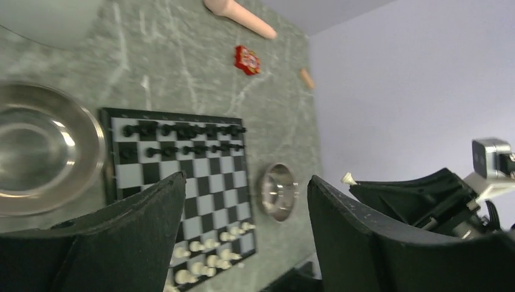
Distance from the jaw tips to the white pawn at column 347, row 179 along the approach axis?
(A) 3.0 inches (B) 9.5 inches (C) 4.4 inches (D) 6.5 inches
(C) 4.4 inches
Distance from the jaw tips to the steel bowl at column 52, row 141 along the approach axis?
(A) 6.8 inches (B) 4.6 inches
(B) 4.6 inches
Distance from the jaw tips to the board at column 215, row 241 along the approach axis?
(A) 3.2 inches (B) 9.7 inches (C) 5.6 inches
(A) 3.2 inches
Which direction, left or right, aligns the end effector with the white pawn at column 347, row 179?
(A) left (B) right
(B) right
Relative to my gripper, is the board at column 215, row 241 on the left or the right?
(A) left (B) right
(A) left
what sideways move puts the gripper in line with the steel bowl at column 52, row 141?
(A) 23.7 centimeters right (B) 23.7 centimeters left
(B) 23.7 centimeters left
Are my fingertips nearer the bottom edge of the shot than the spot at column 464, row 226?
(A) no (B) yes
(A) no
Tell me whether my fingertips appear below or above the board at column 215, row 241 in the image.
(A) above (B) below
(A) above
